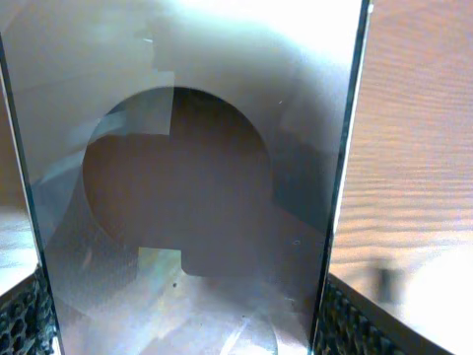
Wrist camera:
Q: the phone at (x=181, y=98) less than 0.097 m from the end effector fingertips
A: yes
